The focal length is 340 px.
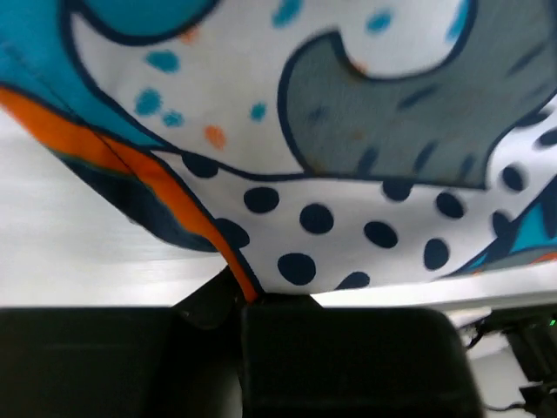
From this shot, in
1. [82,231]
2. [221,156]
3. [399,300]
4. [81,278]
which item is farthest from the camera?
[399,300]

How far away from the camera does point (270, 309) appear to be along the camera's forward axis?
34mm

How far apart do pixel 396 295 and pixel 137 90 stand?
0.752ft

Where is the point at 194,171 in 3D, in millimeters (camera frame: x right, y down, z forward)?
(-23, -12, 101)

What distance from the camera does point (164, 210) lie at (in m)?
0.107

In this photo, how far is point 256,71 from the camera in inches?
3.23

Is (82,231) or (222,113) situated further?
(82,231)

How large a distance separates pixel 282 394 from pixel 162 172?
8.2 cm

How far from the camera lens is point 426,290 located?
256 mm

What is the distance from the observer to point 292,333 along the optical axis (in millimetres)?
32

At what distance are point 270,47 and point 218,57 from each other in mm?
12

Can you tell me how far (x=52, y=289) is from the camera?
0.152 meters

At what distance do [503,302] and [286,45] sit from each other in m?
0.365

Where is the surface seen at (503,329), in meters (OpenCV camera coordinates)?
(0.286, 0.145, 0.417)

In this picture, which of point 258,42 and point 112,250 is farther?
point 112,250

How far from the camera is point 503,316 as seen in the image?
1.251 ft

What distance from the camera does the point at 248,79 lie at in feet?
0.272

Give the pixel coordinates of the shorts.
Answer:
(348,131)
